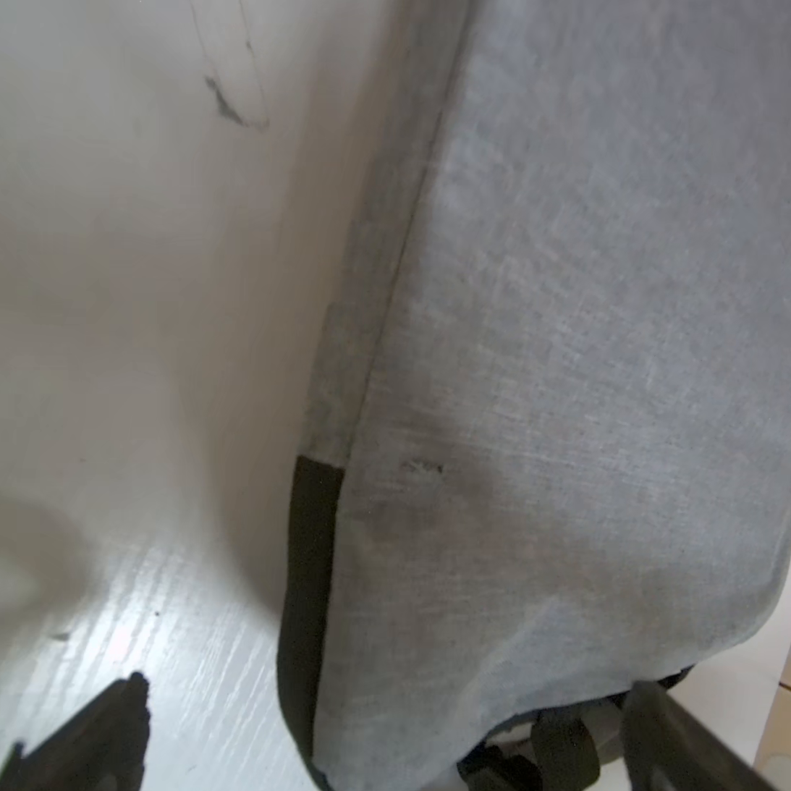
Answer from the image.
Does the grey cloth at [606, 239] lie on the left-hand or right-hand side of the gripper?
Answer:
right
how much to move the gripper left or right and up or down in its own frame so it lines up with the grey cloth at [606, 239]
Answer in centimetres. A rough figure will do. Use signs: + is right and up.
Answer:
6, 7
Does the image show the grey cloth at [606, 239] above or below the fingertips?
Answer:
above
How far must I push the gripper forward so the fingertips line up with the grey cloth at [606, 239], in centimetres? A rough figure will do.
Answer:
7
